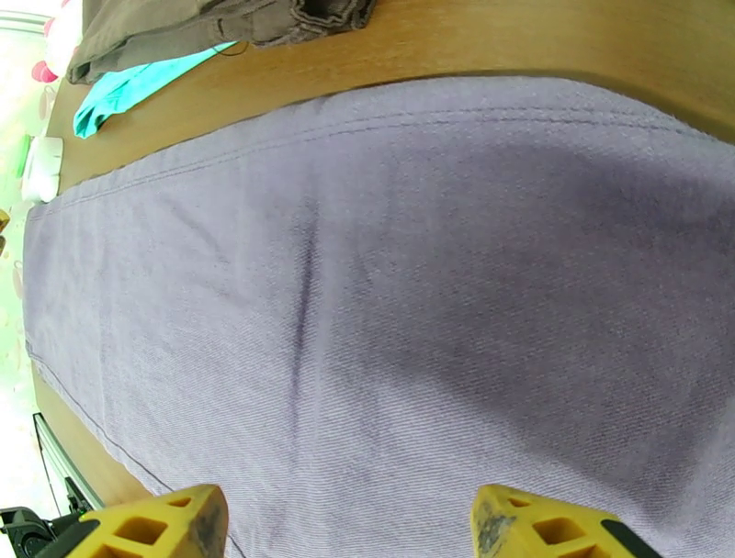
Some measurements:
Up or down relative to the camera picture to get the arm pointing at the smooth fabric at (396, 303)?
1: down
2: up
Answer:
2
Tell me the distance from the viewpoint to the smooth fabric at (396, 303).
1: 19.1 centimeters
2: 13.1 centimeters
Answer:
2
How big is the sideways gap from the hand to the smooth fabric at (396, 303), and which way?
Answer:
Right 1.0 centimeters
